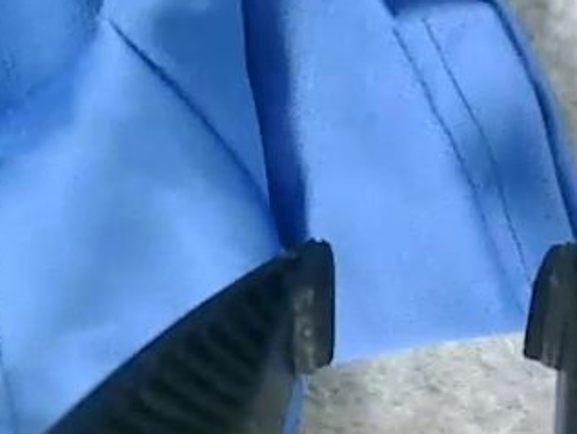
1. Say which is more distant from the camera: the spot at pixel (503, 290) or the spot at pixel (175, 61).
I'd go with the spot at pixel (503, 290).
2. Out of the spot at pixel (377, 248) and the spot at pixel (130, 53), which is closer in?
Going with the spot at pixel (130, 53).
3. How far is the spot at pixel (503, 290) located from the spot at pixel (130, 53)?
Straight line: 8.1 centimeters.
